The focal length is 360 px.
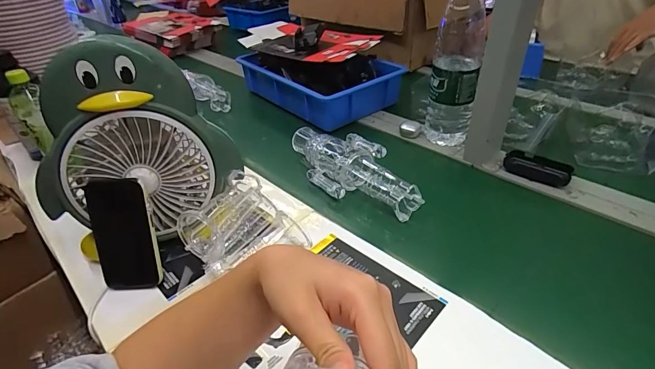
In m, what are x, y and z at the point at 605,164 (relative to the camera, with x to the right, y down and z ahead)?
(0.520, -0.037, 0.673)

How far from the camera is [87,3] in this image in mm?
2169

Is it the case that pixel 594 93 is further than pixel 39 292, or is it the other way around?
pixel 594 93

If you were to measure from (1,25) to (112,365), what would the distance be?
87.6 cm

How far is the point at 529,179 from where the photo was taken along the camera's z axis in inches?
25.72

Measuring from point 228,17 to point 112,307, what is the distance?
1612 millimetres

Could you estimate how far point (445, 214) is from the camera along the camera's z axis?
0.83 m

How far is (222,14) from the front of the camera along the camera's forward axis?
1.77 meters

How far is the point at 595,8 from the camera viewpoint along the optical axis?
1027mm

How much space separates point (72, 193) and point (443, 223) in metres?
0.71

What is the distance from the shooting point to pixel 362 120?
0.87 metres

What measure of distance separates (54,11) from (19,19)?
0.07 metres

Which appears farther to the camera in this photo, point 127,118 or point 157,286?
point 157,286

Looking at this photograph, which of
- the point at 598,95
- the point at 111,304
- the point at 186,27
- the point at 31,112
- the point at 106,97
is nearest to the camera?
the point at 106,97

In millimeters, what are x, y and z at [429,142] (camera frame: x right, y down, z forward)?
(218, -90, 772)

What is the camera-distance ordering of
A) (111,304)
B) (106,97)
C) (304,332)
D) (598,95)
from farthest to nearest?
(598,95)
(111,304)
(106,97)
(304,332)

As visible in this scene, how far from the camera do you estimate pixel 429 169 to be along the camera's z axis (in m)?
0.76

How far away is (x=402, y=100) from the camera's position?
93.3 cm

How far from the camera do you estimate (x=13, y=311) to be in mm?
640

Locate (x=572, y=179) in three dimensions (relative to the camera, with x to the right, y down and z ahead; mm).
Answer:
(419, -8, 616)

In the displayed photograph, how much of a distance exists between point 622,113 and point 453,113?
1.194 feet

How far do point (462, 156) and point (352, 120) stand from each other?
0.27 meters

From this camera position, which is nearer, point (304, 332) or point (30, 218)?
point (304, 332)
